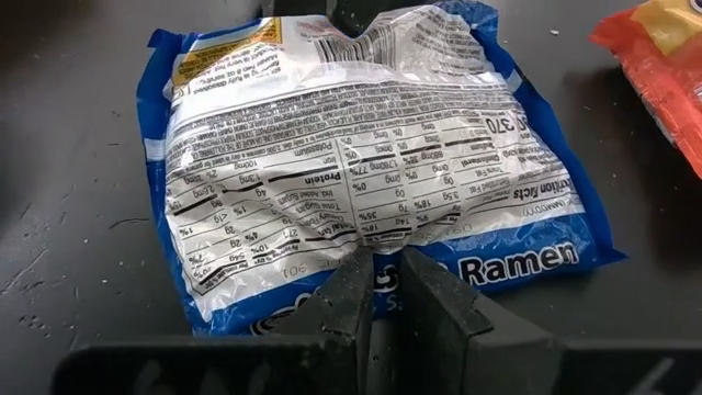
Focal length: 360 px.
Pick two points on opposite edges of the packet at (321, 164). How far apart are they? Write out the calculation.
Actual span ≈ 13.4 cm
Edge pixels: (151, 192), (557, 126)
Apparent span = √((557 − 151)² + (192 − 126)²) = 411 px
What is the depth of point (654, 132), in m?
0.145
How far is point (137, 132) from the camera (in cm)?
13.2
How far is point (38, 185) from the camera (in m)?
0.118
